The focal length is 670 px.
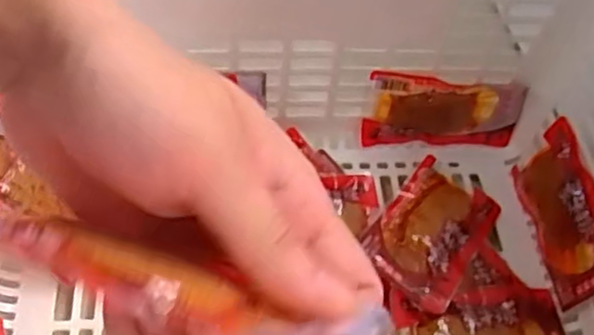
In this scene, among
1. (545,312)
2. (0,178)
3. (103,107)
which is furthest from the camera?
(545,312)

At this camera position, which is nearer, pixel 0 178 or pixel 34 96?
pixel 34 96

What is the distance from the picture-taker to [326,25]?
16.51 inches

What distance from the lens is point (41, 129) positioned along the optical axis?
18.3 cm

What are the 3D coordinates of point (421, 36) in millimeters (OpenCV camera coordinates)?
(79, -84, 426)

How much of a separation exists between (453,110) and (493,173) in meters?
0.06

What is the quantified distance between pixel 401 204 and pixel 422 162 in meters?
0.04

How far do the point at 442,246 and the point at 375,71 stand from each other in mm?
122

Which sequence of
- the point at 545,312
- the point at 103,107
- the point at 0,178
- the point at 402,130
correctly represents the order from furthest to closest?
the point at 402,130, the point at 545,312, the point at 0,178, the point at 103,107

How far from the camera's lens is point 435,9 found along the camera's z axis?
41.2 cm

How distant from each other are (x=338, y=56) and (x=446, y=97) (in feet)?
0.27

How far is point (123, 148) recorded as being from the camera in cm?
16.3

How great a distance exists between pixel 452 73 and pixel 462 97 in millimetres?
23

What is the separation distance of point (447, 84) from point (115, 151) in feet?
1.06

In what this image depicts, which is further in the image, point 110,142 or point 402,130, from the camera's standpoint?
point 402,130

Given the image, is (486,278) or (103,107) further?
(486,278)

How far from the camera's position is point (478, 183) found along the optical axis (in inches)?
18.98

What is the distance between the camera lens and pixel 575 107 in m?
0.43

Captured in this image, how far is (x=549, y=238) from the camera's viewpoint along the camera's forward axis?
1.463 feet

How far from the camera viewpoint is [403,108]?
0.46 meters

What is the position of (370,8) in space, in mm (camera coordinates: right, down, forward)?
(45, -98, 410)

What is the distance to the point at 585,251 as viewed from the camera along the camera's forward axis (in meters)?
0.41

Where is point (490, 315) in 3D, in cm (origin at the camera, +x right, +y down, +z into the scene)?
(11.9, 9.0, 40.9)
